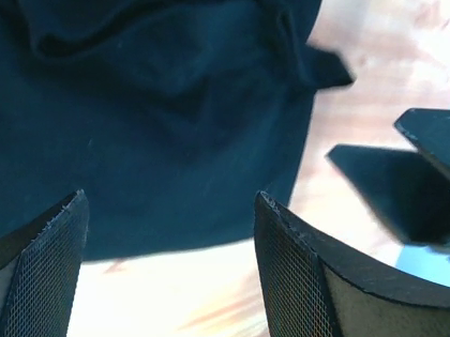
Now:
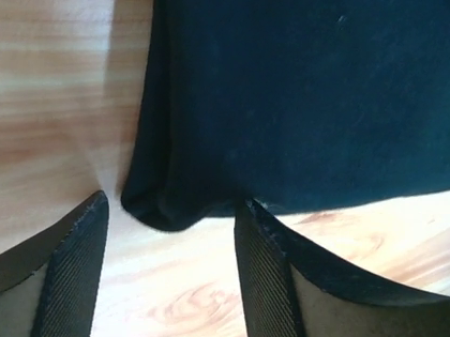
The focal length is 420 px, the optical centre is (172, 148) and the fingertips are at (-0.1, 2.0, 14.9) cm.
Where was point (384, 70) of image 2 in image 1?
[125, 170]
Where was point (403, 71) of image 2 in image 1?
[140, 171]
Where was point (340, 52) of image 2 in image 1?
[93, 159]
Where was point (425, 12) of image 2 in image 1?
[153, 136]
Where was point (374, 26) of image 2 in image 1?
[117, 144]
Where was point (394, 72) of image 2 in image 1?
[133, 172]
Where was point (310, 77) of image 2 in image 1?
[73, 174]
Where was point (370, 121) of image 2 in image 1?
[118, 202]
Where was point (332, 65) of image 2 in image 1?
[88, 167]
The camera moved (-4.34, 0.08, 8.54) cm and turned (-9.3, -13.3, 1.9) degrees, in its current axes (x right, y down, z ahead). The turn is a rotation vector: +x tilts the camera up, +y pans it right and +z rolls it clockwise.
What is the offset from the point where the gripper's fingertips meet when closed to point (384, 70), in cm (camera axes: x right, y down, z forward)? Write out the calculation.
Match in image 1: (125, 170)
Lens distortion: small
Corrected for the turn = (125, 170) rotated by (9.3, 13.3, -1.9) degrees = (223, 101)
Disparity in x = 223 - 384 = -161 px
Pixels from centre = 223 - 172 = 51 px
Depth = (focal length * move right - pixels from centre * move ahead) / disparity = (420 * (-4.34) - 51 * 8.54) / (-161) = (-1822.8 - 435.54) / (-161) = -2258.34 / (-161) = 14.0 cm
Right of the camera = (x - centre x) * depth / focal length = (384 - 172) * 14.0 / 420 = 7.1 cm
Down from the camera = (y - centre y) * depth / focal length = (70 - 148) * 14.0 / 420 = -2.6 cm
Offset = (right, down, depth) - fingertips = (7.1, -2.6, 14.0) - (-0.1, 2.0, 14.9) = (7.2, -4.6, -0.9) cm
Between the fingers? no
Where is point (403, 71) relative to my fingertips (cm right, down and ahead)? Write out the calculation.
Match in image 1: (140, 171)
Lens distortion: small
Corrected for the turn = (140, 171) rotated by (9.3, 13.3, -1.9) degrees = (238, 102)
Disparity in x = 238 - 403 = -165 px
Pixels from centre = 238 - 172 = 66 px
Depth = (focal length * move right - pixels from centre * move ahead) / disparity = (420 * (-4.34) - 66 * 8.54) / (-165) = (-1822.8 - 563.64) / (-165) = -2386.44 / (-165) = 14.5 cm
Right of the camera = (x - centre x) * depth / focal length = (403 - 172) * 14.5 / 420 = 8.0 cm
Down from the camera = (y - centre y) * depth / focal length = (71 - 148) * 14.5 / 420 = -2.7 cm
Offset = (right, down, depth) - fingertips = (8.0, -2.7, 14.5) - (-0.1, 2.0, 14.9) = (8.1, -4.7, -0.4) cm
Between the fingers? no
